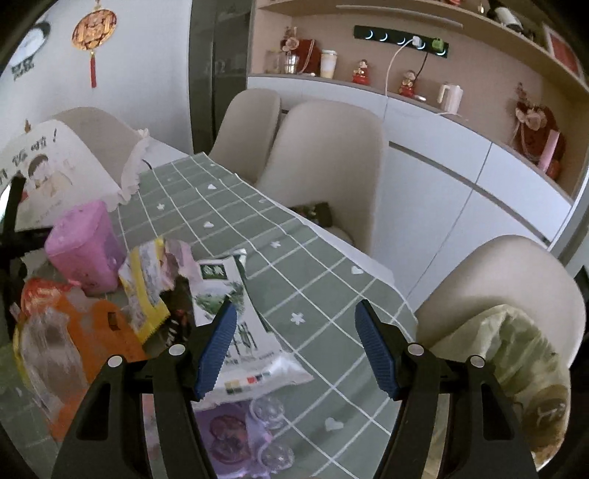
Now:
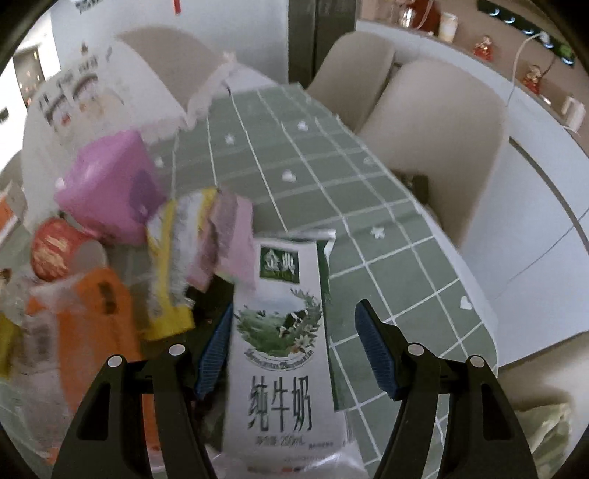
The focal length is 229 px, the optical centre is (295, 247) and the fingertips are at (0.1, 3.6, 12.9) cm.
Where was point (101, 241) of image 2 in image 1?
[83, 290]
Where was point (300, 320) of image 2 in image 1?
[232, 296]
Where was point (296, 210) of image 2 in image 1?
[217, 244]
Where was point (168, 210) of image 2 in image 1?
[134, 256]
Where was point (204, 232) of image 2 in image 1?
[163, 261]
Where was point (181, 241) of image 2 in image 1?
[149, 271]
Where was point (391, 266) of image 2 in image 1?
[290, 261]
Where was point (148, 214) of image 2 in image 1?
[118, 264]
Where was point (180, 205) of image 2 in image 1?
[141, 251]
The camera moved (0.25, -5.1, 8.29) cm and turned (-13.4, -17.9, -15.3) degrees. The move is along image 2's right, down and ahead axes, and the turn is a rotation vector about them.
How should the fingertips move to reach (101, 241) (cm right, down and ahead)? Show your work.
In image 1: (83, 290)
Lens distortion: too large to triangulate
Depth ≈ 16.0 cm
Right of the camera ≈ -18.5 cm
Down from the camera ≈ -0.5 cm
From the fingertips = (right, down, depth) - fingertips = (-18.5, -0.5, 16.0) - (0.1, 3.6, 12.9) = (-18.6, -4.1, 3.1) cm
Between the fingers? no
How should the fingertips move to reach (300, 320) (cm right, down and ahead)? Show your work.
In image 1: (232, 296)
Lens distortion: small
With the camera's turn undone = (232, 296) rotated by (13.4, 17.9, 15.3) degrees = (302, 233)
Parallax in y = 233 - 320 = -87 px
Pixels from centre = 233 - 247 = -14 px
Depth = (focal length · move down - pixels from centre · move ahead) / parallax = (229 · (-5.1) - (-14) · 8.29) / (-87) = (-1167.9 - (-116.06)) / (-87) = -1051.84 / (-87) = 12.1 cm
Right of the camera = (x - centre x) · depth / focal length = (300 - 295) · 12.1 / 229 = 0.3 cm
Down from the camera = (y - centre y) · depth / focal length = (320 - 247) · 12.1 / 229 = 3.9 cm
From the fingertips = (right, down, depth) - fingertips = (0.3, 3.9, 12.1) - (0.1, 3.6, 12.9) = (0.2, 0.3, -0.8) cm
Between the fingers? yes
